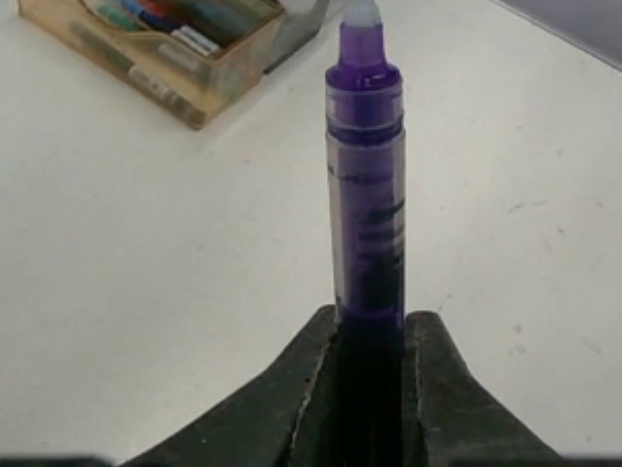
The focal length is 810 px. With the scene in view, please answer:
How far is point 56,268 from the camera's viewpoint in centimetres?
45.9

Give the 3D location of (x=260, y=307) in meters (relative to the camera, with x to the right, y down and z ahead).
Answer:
(-0.028, 0.043, 0.472)

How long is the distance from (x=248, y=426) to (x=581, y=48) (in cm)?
71.1

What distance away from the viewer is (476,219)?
21.77 inches

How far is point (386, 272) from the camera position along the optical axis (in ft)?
0.367

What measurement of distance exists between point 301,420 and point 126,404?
1.134 feet

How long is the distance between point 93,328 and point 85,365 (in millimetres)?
22

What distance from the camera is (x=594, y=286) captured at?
1.768ft

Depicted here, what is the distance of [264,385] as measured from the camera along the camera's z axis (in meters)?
0.105

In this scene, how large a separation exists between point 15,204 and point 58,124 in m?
0.068

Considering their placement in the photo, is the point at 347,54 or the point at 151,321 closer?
the point at 347,54

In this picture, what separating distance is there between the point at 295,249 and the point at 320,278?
25mm

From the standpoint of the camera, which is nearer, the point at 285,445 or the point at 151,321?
the point at 285,445

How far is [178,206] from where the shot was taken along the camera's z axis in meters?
0.503

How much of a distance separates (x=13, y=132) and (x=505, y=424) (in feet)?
1.553

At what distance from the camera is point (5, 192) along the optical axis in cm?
48.2

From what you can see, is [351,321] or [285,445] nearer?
[285,445]

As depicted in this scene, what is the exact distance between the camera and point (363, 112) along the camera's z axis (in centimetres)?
9.9

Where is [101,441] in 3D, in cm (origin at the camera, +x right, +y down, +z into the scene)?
(-10.0, 10.1, 40.5)

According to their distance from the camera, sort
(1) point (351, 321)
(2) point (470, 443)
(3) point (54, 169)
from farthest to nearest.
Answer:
(3) point (54, 169) → (1) point (351, 321) → (2) point (470, 443)

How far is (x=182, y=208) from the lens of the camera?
0.504 metres

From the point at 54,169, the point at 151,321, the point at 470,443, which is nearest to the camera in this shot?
the point at 470,443

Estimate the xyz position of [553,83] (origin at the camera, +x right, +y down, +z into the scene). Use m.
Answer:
(0.207, -0.129, 0.674)
